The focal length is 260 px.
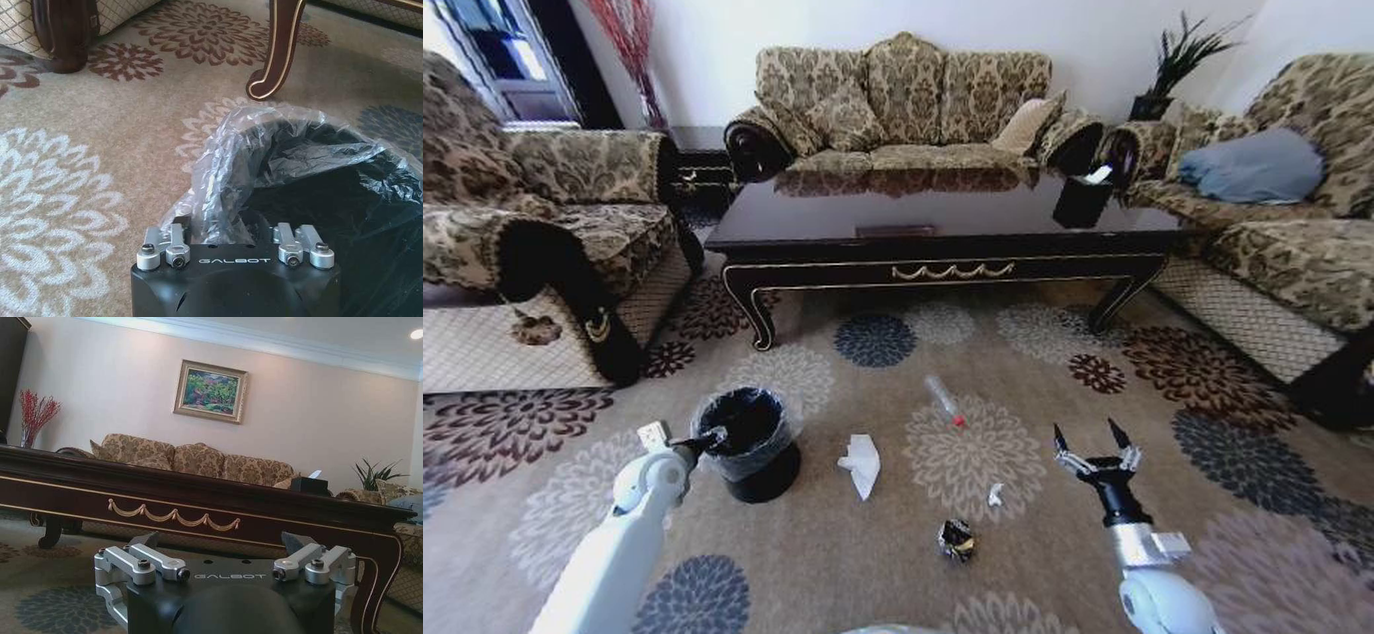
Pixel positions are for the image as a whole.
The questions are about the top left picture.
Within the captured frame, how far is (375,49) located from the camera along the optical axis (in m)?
1.21

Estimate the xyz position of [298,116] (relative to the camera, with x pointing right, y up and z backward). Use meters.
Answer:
(0.081, 0.043, -0.244)

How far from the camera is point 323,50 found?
42.91 inches

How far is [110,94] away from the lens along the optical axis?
0.64m

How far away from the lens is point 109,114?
591 millimetres

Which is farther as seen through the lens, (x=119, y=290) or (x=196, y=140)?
(x=196, y=140)

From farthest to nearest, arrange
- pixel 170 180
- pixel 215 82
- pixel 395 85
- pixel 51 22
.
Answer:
pixel 395 85
pixel 215 82
pixel 51 22
pixel 170 180

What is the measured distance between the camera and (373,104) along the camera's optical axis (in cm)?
84.9

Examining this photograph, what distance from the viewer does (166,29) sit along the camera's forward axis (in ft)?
3.08

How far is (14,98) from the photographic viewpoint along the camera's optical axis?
56.8cm

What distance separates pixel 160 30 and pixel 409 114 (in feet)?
2.93

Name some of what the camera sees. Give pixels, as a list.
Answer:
- bag liner (264, 152)

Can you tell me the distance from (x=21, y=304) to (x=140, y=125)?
0.38 metres

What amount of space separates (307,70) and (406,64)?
1.925 ft

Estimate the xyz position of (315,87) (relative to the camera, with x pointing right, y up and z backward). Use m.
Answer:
(0.338, 0.246, -0.854)

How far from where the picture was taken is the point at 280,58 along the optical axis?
2.126ft

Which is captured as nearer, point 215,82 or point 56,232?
point 56,232

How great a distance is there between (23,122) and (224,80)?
20.37 inches
